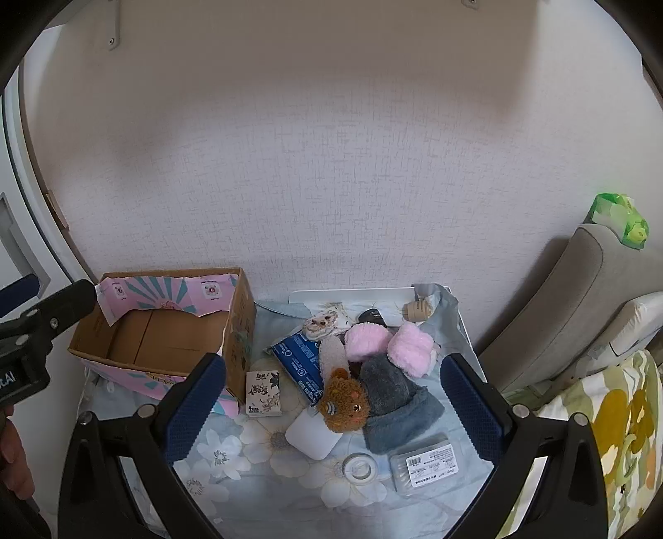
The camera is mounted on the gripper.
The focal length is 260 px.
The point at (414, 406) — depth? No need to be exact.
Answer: 260 millimetres.
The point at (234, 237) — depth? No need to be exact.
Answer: 332 millimetres.
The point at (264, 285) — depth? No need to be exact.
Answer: 390 millimetres.
